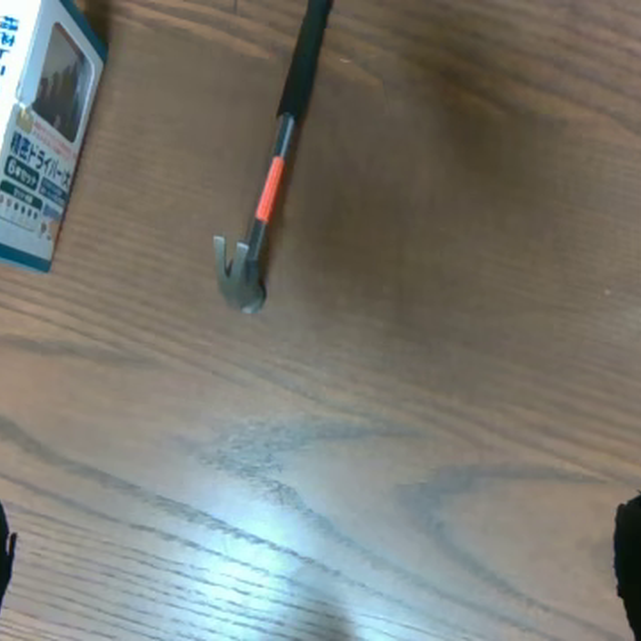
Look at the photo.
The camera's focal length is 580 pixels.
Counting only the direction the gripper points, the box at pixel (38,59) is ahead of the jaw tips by 8in.
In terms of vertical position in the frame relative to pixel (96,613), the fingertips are further up.
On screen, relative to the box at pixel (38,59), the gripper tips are lower.
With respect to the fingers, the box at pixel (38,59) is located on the left.
